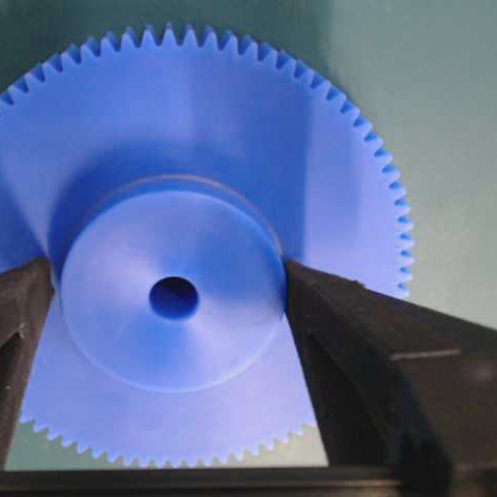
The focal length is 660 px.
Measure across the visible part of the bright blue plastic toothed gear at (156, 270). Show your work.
True size ≈ 12.4 cm
Edge pixels: (67, 446), (271, 46)
Size in pixels = sqrt((271 - 67)^2 + (446 - 46)^2) = 449 px
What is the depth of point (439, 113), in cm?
17.0
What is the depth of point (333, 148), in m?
0.161
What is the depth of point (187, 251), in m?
0.158
